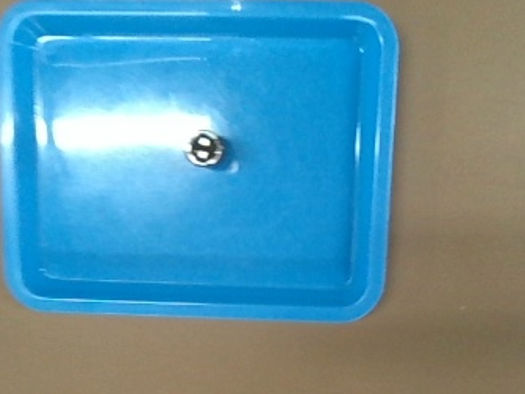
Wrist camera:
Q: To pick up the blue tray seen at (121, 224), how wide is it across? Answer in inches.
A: Something like 13.1in.
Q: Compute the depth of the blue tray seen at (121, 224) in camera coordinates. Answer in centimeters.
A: Around 55.1cm.
